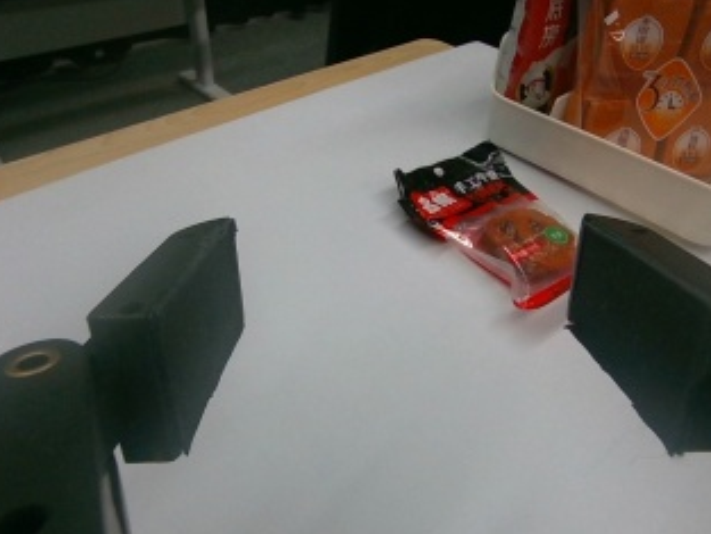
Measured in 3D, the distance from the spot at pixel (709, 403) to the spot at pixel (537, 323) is 9.1 inches.
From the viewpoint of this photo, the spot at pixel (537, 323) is 11.7 inches away.
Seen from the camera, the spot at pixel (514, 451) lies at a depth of 9.3 inches.
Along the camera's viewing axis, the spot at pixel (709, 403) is 2.9 inches out.
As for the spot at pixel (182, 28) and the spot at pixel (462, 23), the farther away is the spot at pixel (182, 28).
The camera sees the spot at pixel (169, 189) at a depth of 14.3 inches.
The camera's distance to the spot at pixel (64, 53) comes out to 73.9 inches.
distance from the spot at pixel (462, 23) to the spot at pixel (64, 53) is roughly 59.1 inches
